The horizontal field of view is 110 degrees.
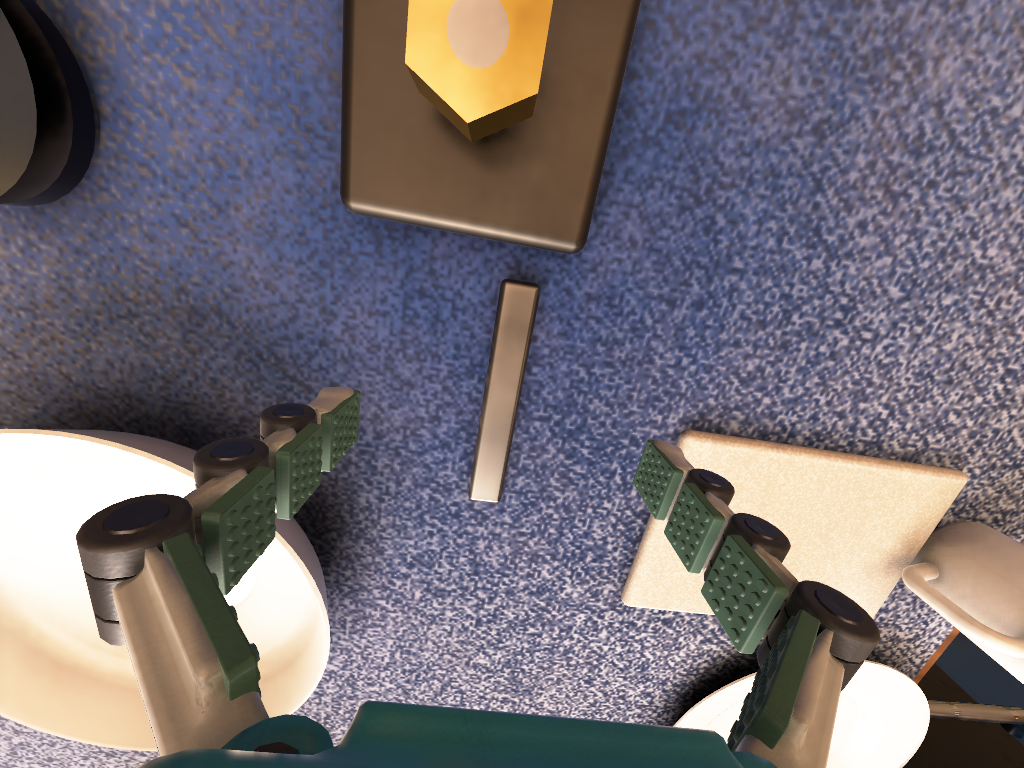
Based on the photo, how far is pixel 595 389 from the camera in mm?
239

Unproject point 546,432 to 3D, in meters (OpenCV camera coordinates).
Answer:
(0.024, 0.033, 0.248)

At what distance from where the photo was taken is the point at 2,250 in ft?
0.65

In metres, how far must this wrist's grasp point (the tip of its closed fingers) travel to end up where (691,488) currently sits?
0.07

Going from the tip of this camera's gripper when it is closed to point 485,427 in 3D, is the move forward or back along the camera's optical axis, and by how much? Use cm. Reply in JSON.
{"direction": "forward", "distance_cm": 8.8}

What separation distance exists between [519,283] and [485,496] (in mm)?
147

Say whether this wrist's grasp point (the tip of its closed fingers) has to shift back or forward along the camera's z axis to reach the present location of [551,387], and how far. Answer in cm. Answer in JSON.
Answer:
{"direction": "forward", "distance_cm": 8.9}

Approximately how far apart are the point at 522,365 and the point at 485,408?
0.122 ft

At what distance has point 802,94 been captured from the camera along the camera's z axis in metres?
0.19

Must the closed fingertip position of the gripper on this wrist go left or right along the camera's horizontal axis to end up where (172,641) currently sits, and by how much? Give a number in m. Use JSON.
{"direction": "left", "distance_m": 0.047}

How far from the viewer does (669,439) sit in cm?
25.3

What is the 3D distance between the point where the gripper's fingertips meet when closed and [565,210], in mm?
120

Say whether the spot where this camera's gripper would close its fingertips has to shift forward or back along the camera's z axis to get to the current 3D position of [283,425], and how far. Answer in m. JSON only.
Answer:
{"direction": "back", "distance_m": 0.043}

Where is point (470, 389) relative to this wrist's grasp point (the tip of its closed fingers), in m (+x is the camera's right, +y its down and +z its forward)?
(-0.024, -0.019, 0.088)

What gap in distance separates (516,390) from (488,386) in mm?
18

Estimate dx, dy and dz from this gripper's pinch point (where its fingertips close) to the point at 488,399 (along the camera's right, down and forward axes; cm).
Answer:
(-1.2, -1.3, 8.2)

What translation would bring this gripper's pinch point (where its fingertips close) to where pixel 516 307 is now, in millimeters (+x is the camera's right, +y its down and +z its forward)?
(6, -68, 63)

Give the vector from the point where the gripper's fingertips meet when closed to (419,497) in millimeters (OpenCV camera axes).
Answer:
(-64, 60, 114)

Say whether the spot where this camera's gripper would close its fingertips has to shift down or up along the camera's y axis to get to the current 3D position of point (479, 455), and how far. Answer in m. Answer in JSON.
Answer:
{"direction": "down", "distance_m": 0.026}

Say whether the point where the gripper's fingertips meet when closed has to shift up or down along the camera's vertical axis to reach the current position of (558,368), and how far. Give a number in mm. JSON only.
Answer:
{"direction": "up", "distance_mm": 33}
